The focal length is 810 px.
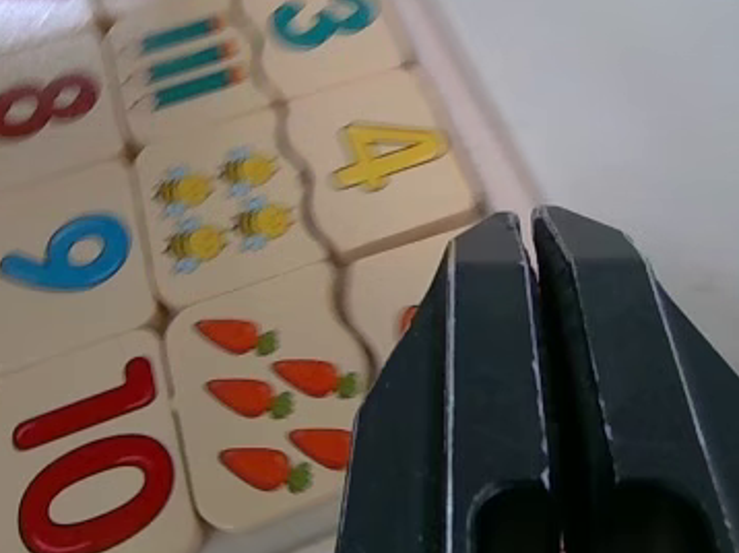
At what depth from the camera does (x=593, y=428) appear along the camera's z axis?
2.54 inches

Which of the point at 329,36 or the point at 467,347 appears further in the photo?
the point at 329,36

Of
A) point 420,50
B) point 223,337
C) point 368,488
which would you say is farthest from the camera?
point 420,50

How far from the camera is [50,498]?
4.78 inches

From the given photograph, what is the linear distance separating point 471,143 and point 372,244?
0.090 feet

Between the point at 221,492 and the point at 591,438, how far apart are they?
2.71 inches

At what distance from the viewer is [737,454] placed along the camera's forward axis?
0.06 m

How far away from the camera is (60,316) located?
135 millimetres

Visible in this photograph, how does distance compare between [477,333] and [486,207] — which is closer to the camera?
[477,333]

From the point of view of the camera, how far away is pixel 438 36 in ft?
0.52

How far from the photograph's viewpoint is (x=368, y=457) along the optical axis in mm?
66

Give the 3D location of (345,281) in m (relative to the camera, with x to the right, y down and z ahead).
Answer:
(-0.004, 0.001, 0.133)

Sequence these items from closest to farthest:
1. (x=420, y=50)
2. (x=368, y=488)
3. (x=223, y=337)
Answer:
(x=368, y=488) < (x=223, y=337) < (x=420, y=50)

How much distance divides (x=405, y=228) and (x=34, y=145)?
0.236 feet

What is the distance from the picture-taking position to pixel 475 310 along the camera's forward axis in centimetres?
7.4

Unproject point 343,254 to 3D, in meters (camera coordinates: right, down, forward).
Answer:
(-0.004, -0.004, 0.136)

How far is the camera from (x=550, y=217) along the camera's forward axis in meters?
0.10

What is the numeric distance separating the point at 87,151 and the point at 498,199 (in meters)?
0.08

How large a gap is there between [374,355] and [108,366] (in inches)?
1.62

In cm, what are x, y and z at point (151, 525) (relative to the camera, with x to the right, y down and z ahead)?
(-3.0, 3.4, 11.8)

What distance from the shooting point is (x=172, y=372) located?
128 mm

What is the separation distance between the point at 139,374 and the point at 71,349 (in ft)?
0.04

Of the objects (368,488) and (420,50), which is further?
(420,50)
